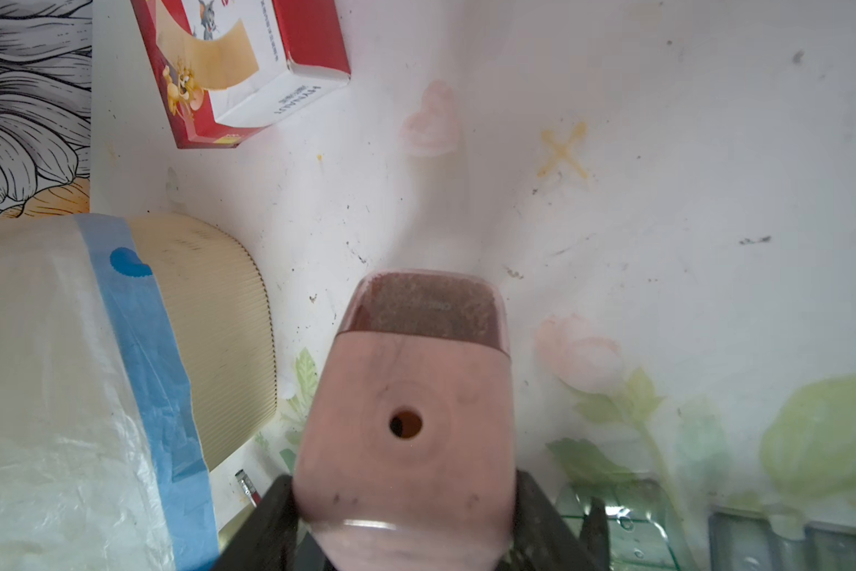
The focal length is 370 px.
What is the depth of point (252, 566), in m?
0.06
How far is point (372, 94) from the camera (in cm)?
20.9
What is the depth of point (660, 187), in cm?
14.6
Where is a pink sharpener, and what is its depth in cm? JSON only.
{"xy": [405, 458], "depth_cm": 8.2}
